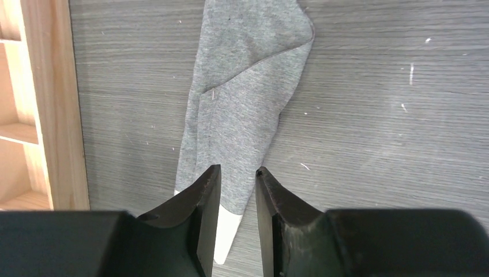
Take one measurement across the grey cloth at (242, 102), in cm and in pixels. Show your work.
True span ≈ 9.5 cm
Edges: (189, 93), (281, 110)
Apparent span = √((281 − 189)² + (110 − 93)²) = 94 px
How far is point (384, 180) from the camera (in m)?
0.219
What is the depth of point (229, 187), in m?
0.270
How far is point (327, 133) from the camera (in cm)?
22.3
